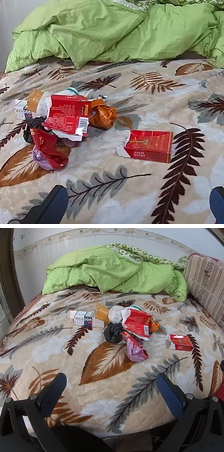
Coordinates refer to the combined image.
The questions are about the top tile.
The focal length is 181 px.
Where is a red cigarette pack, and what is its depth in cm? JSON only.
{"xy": [148, 145], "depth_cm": 29.3}
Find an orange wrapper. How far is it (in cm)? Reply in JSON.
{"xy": [102, 116], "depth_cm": 34.2}
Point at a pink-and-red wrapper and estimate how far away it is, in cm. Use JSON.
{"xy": [48, 150], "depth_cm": 26.5}
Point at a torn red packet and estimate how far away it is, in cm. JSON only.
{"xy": [67, 116], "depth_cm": 32.1}
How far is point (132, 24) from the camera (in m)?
0.615
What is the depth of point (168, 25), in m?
0.619
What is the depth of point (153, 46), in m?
0.641
